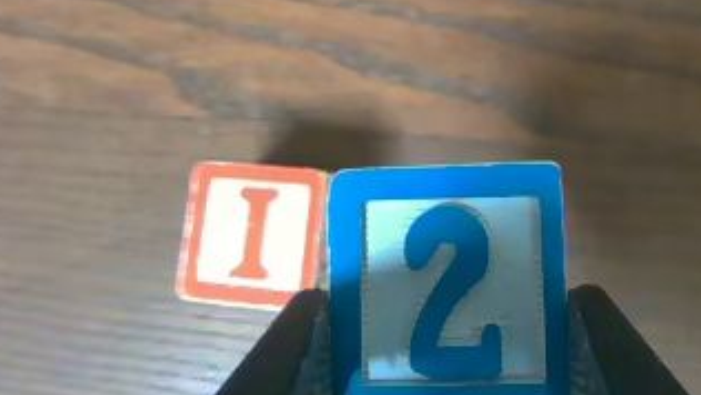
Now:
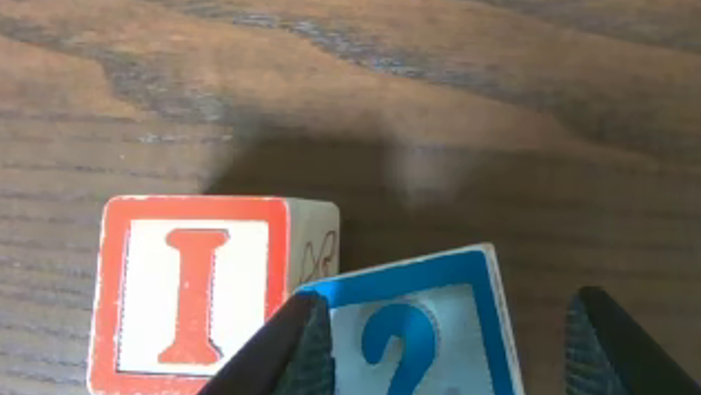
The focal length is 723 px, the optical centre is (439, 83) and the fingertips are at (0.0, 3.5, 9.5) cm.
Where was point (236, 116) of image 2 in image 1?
[271, 114]
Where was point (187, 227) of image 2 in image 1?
[250, 185]
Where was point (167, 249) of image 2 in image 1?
[237, 199]
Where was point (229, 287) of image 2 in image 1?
[278, 229]
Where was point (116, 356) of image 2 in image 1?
[199, 271]
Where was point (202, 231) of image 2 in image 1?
[261, 189]
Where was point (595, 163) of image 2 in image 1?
[537, 146]
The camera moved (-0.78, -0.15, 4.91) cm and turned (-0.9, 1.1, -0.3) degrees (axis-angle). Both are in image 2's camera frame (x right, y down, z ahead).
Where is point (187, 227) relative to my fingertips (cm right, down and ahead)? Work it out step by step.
Same point in image 1: (250, 185)
Lens distortion: small
With the camera's turn undone = (250, 185) rotated by (0.9, -1.1, 0.3) degrees = (235, 173)
Parallax in y = 173 - 227 = -54 px
Pixels from centre = 173 - 83 = 90 px
Depth = (focal length * move down - pixels from centre * move ahead) / parallax = (723 * (-0.15) - 90 * 4.91) / (-54) = (-108.45 - 441.9) / (-54) = -550.35 / (-54) = 10.2 cm
Right of the camera = (x - centre x) * depth / focal length = (187 - 439) * 10.2 / 723 = -3.6 cm
Down from the camera = (y - centre y) * depth / focal length = (227 - 83) * 10.2 / 723 = 2.0 cm
Offset = (right, down, depth) - fingertips = (-3.6, 2.0, 10.2) - (0.0, 3.5, 9.5) = (-3.6, -1.5, 0.7) cm
Would closing now pinch that exact spot? maybe
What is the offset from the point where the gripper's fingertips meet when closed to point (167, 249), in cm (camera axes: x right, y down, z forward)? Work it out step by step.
Same point in image 1: (237, 199)
Lens distortion: small
With the camera's turn undone = (237, 199) rotated by (0.9, -1.1, 0.3) degrees = (222, 187)
Parallax in y = 187 - 249 = -62 px
Pixels from centre = 187 - 83 = 104 px
Depth = (focal length * move down - pixels from centre * move ahead) / parallax = (723 * (-0.15) - 104 * 4.91) / (-62) = (-108.45 - 510.64) / (-62) = -619.09 / (-62) = 10.0 cm
Right of the camera = (x - centre x) * depth / focal length = (167 - 439) * 10.0 / 723 = -3.8 cm
Down from the camera = (y - centre y) * depth / focal length = (249 - 83) * 10.0 / 723 = 2.3 cm
Offset = (right, down, depth) - fingertips = (-3.8, 2.3, 10.0) - (0.0, 3.5, 9.5) = (-3.8, -1.2, 0.5) cm
Would closing now pinch that exact spot? maybe
